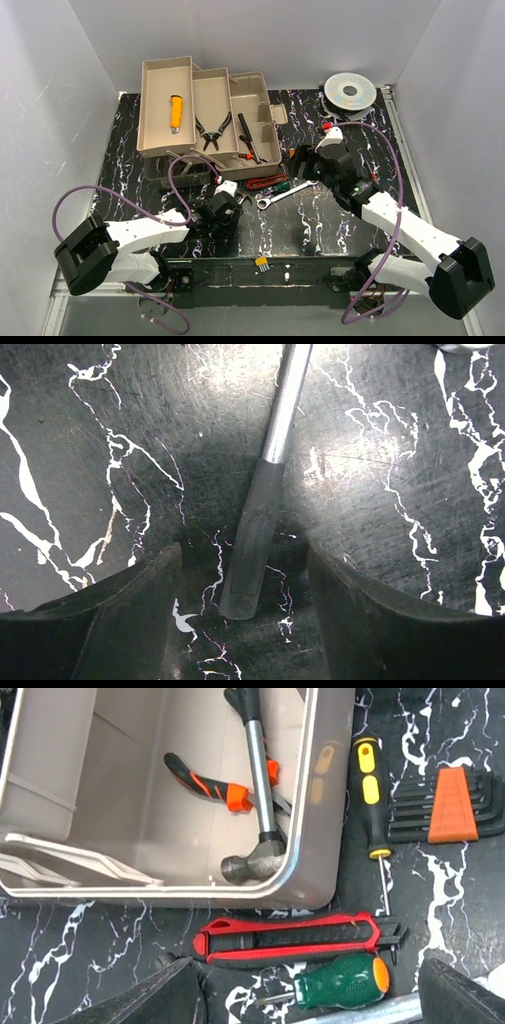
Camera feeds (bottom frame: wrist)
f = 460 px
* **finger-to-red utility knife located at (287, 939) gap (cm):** 17
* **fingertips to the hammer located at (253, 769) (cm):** 23
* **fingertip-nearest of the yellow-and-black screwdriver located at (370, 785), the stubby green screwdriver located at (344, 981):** stubby green screwdriver
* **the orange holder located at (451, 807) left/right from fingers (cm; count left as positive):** -9
